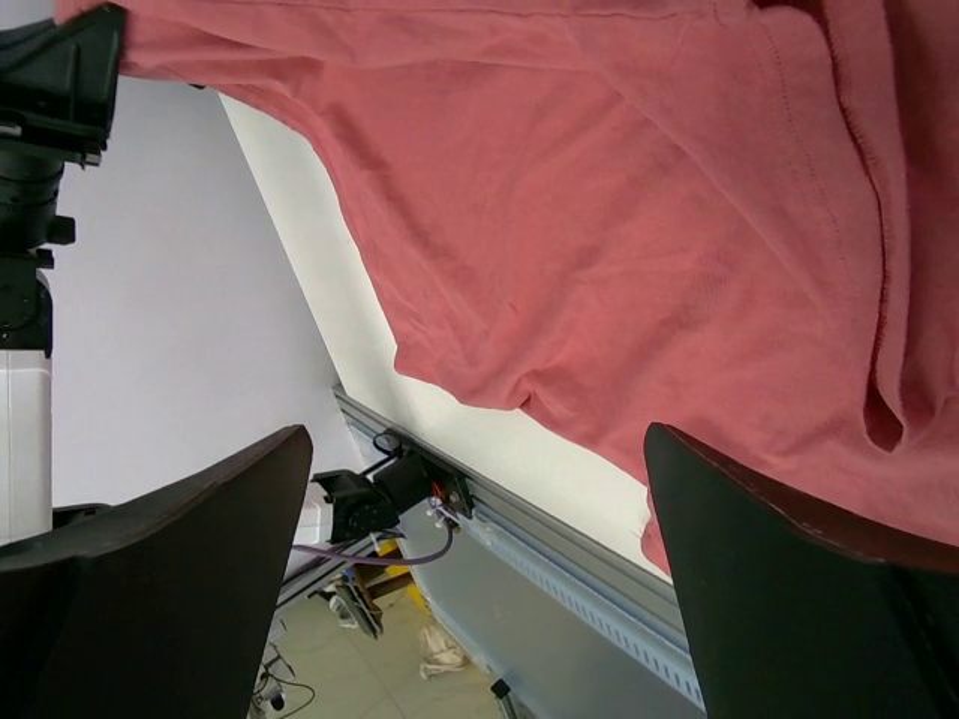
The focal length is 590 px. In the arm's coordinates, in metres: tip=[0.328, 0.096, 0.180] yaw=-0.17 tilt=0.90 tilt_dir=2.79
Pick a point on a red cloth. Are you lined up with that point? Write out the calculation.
Red cloth: pixel (631, 213)
Spot straight below the gripper: (800, 234)
Offset right in the picture: about -0.086 m
Offset up in the picture: about -0.029 m, after correcting for the viewing angle (in raw pixels, the point is above the landing spot)
Picture right, in the arm's axes = (cos(yaw), sin(yaw)) = (cos(-0.17), sin(-0.17)) = (0.986, -0.169)
Picture up, in the arm's axes = (-sin(yaw), cos(yaw)) = (0.169, 0.986)
Move = offset right * picture right + offset up * picture up = -0.086 * (0.986, -0.169) + (-0.029) * (0.169, 0.986) = (-0.090, -0.014) m
Target = tip + move = (0.328, 0.096) + (-0.090, -0.014) = (0.238, 0.082) m
Distance to move = sqrt((-0.090)^2 + (-0.014)^2) = 0.091 m
Lined up (within 0.02 m)? 0.091 >= 0.02, so no
